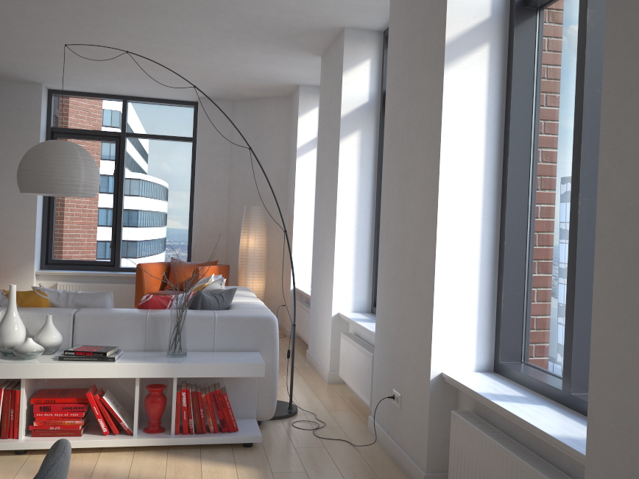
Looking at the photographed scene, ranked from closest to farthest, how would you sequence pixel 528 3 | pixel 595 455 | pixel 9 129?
pixel 595 455 → pixel 528 3 → pixel 9 129

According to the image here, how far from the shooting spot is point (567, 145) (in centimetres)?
294

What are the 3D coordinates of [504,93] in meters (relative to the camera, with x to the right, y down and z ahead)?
(0.94, -0.74, 3.28)

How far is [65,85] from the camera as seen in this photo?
27.8ft

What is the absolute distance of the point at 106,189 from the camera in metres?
9.06

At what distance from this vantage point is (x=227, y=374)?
12.3ft

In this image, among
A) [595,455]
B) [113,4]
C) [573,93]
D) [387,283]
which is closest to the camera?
[595,455]

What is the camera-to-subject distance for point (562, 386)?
2686mm

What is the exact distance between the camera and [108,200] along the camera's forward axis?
357 inches

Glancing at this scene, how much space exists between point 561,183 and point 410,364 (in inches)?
49.4

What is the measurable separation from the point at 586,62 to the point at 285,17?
3.19 m

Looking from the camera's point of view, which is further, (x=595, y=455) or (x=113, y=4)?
(x=113, y=4)

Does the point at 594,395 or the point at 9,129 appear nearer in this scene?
the point at 594,395

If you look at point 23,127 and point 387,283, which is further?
point 23,127

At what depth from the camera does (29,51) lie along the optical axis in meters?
6.85

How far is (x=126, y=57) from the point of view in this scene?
22.5ft

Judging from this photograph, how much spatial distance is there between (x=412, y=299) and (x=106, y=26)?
396 centimetres

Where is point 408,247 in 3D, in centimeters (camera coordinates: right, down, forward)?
(50, 5, 363)

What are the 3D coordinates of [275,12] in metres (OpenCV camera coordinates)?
(-0.35, -1.81, 5.20)

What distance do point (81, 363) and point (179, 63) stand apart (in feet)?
14.0

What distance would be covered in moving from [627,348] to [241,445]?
2615mm

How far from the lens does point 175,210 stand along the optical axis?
924cm

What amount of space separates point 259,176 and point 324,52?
2.67 meters
